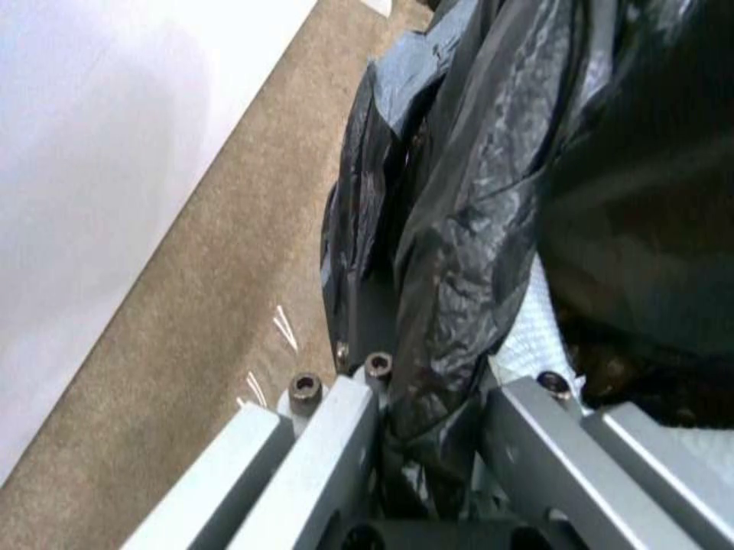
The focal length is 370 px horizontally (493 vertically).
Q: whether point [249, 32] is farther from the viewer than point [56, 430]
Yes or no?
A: Yes
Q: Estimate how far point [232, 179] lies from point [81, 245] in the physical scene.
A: The vector from point [81, 245] to point [232, 179] has a length of 22 cm.
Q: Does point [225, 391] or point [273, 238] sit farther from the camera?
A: Ranking point [225, 391] and point [273, 238] by depth, the farther comes out as point [273, 238].
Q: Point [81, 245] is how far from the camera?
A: Measured from the camera, point [81, 245] is 35 cm away.
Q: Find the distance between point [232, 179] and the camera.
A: The photo places point [232, 179] at a depth of 54 cm.
